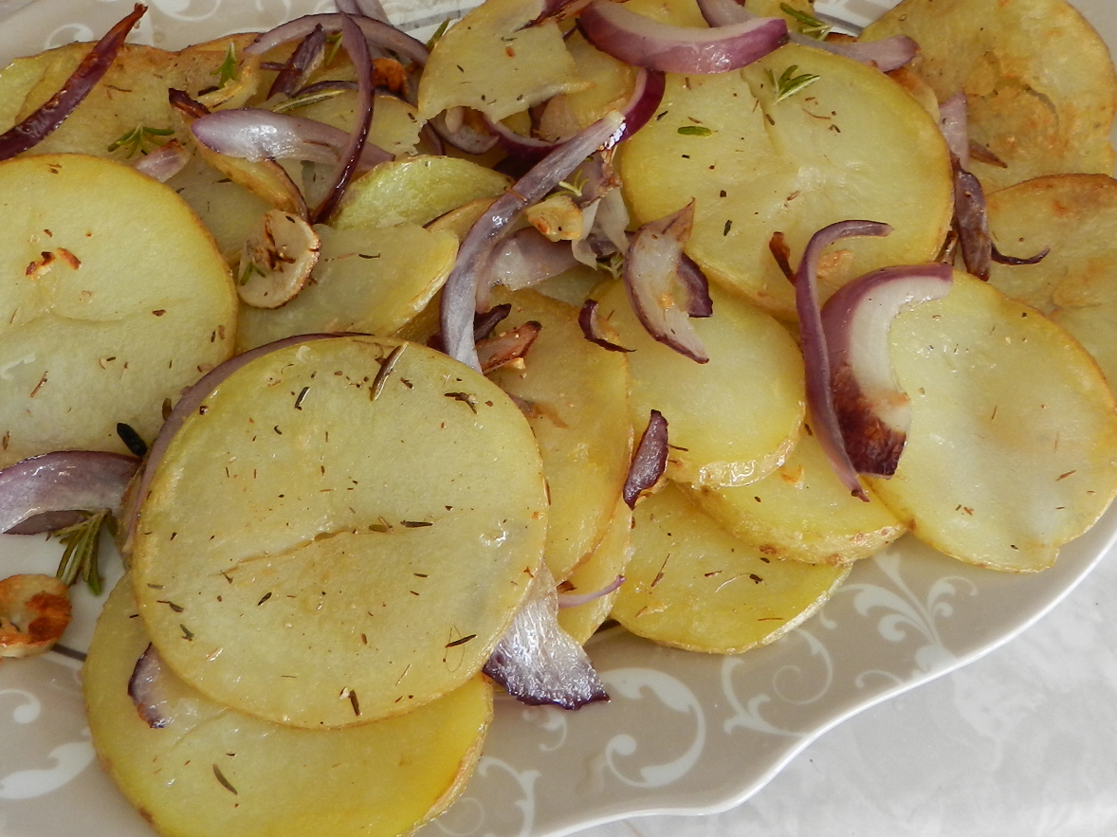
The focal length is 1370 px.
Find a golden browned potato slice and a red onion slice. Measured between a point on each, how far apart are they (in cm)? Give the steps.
Golden browned potato slice: pixel (341, 532), depth ≈ 19.8 cm
Red onion slice: pixel (4, 142), depth ≈ 24.0 cm
Gap across the image ≈ 9.0 cm
Depth gap = 24.0 − 19.8 = 4.2 cm
Total distance = √(gap across the image² + depth gap²) = √(9.0² + 4.2²) = 9.9 cm
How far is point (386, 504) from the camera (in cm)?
19.8
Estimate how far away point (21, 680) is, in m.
0.216
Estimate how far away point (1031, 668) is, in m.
0.244
